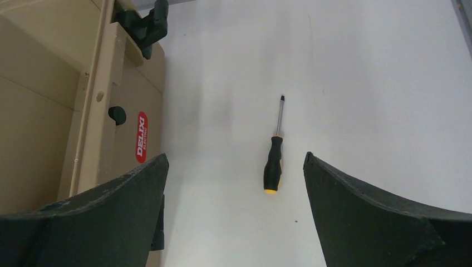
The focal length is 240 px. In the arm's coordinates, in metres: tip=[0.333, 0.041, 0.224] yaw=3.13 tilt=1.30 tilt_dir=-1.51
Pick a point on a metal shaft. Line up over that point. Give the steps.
Metal shaft: at (282, 98)
Spot straight below the gripper: (272, 201)
Gap right in the picture: about 0.025 m
Gap up in the picture: about 0.160 m
Picture right, in the arm's axes = (cos(yaw), sin(yaw)) = (cos(3.13), sin(3.13)) = (-1.000, 0.012)
Picture up, in the arm's axes = (-sin(yaw), cos(yaw)) = (-0.012, -1.000)
Move = gap right * picture right + gap up * picture up = 0.025 * (-1.000, 0.012) + 0.160 * (-0.012, -1.000) = (-0.027, -0.160) m
Target = tip + move = (0.333, 0.041) + (-0.027, -0.160) = (0.306, -0.119) m
Length of the move = sqrt((-0.027)^2 + (-0.160)^2) = 0.162 m
Lined up before moving (within 0.02 m)? 0.162 >= 0.02, so no
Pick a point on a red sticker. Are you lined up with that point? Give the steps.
Red sticker: at (141, 137)
Spot straight below the gripper: (272, 201)
Gap right in the picture: about -0.176 m
Gap up in the picture: about 0.087 m
Picture right, in the arm's axes = (cos(yaw), sin(yaw)) = (cos(3.13), sin(3.13)) = (-1.000, 0.012)
Picture up, in the arm's axes = (-sin(yaw), cos(yaw)) = (-0.012, -1.000)
Move = gap right * picture right + gap up * picture up = -0.176 * (-1.000, 0.012) + 0.087 * (-0.012, -1.000) = (0.175, -0.089) m
Target = tip + move = (0.333, 0.041) + (0.175, -0.089) = (0.508, -0.048) m
Length of the move = sqrt(0.175^2 + (-0.089)^2) = 0.196 m
Lined up (within 0.02 m)? 0.196 >= 0.02, so no
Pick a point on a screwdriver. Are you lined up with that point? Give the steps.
Screwdriver: at (273, 169)
Spot straight below the gripper: (272, 201)
Gap right in the picture: about 0.005 m
Gap up in the picture: about 0.040 m
Picture right, in the arm's axes = (cos(yaw), sin(yaw)) = (cos(3.13), sin(3.13)) = (-1.000, 0.012)
Picture up, in the arm's axes = (-sin(yaw), cos(yaw)) = (-0.012, -1.000)
Move = gap right * picture right + gap up * picture up = 0.005 * (-1.000, 0.012) + 0.040 * (-0.012, -1.000) = (-0.005, -0.040) m
Target = tip + move = (0.333, 0.041) + (-0.005, -0.040) = (0.328, 0.001) m
Length of the move = sqrt((-0.005)^2 + (-0.040)^2) = 0.040 m
Lined up (within 0.02 m)? 0.040 >= 0.02, so no
